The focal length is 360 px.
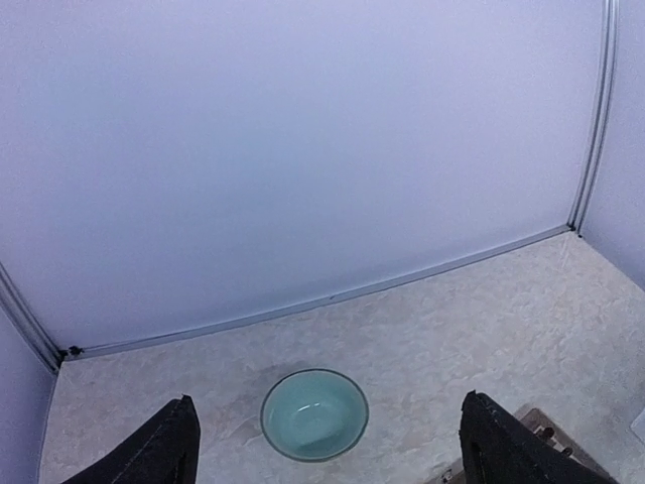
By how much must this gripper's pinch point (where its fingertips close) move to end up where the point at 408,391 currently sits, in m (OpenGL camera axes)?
(0.112, -0.149, -0.345)

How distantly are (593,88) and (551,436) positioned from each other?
688 mm

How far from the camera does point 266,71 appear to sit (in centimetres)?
40.9

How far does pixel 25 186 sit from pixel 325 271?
497 mm

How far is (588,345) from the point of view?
0.444 metres

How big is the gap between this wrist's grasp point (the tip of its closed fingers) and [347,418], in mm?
324

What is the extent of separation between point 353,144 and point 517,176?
1.184ft

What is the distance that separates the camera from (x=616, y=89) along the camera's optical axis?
1.750 ft

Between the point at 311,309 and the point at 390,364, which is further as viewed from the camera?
the point at 311,309

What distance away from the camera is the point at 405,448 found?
1.216ft

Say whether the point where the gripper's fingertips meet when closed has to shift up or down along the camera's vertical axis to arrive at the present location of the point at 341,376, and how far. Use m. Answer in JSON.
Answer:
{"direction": "down", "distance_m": 0.107}

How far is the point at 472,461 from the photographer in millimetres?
82

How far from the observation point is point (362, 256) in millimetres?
609

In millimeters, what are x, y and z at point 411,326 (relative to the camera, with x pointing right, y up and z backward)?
(137, -131, -535)

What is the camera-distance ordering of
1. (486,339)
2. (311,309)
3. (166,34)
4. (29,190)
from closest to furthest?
(166,34) → (29,190) → (486,339) → (311,309)

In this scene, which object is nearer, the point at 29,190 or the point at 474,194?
the point at 29,190

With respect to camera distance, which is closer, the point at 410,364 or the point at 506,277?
the point at 410,364

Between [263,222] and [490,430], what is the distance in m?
0.471

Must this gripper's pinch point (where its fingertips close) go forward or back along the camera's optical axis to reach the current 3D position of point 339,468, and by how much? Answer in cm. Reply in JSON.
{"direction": "forward", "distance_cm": 26.4}

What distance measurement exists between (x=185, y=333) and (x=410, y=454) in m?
0.410

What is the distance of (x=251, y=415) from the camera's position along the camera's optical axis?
1.395 feet

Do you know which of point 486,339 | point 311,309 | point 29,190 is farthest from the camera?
point 311,309

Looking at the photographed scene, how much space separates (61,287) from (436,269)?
0.669 metres

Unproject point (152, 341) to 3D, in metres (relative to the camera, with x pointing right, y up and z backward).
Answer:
(-0.292, -0.169, -0.546)

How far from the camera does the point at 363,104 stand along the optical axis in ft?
1.533

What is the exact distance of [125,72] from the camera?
1.162 ft

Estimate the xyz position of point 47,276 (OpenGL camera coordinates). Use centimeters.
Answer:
(-44.5, -5.5, -45.3)
